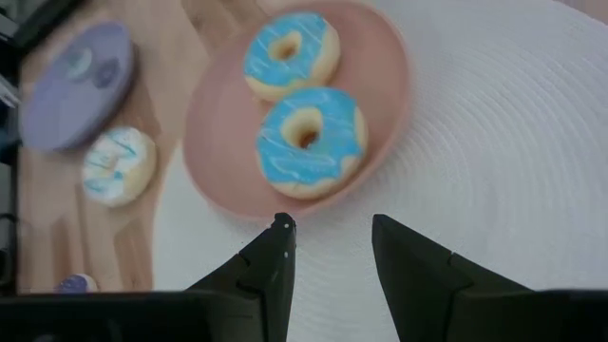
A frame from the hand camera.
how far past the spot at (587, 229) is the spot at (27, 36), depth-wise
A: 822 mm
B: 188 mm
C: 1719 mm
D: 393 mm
D
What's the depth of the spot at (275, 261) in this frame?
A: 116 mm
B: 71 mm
B
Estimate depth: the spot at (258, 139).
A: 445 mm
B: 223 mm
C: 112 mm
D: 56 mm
B
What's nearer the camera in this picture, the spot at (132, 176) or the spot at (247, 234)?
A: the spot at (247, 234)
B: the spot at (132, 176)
A
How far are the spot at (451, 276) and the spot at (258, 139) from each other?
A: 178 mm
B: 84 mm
A
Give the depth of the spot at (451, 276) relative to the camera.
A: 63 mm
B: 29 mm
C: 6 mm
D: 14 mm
A
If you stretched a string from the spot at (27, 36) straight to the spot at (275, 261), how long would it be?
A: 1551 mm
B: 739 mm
B
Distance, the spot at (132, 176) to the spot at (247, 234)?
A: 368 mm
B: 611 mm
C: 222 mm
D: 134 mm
D
